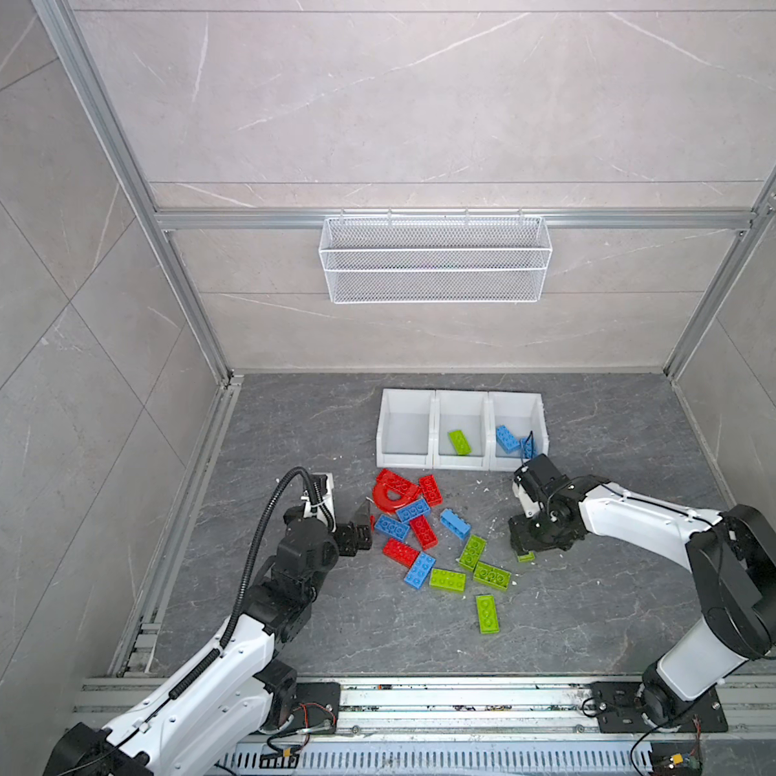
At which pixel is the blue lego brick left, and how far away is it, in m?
(392, 528), 0.933 m
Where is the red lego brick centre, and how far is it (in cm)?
(419, 524), 93.6 cm
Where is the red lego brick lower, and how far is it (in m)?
(401, 552), 0.901 m
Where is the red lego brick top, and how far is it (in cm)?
(429, 484), 99.9 cm
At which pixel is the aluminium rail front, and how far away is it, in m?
(765, 709), 0.766 m
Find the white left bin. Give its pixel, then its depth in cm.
(405, 438), 108.8 cm
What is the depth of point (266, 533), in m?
0.583
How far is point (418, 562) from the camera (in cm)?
89.3
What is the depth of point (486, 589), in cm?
87.3
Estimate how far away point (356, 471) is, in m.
1.044
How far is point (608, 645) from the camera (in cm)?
82.0
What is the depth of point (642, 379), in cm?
123.0
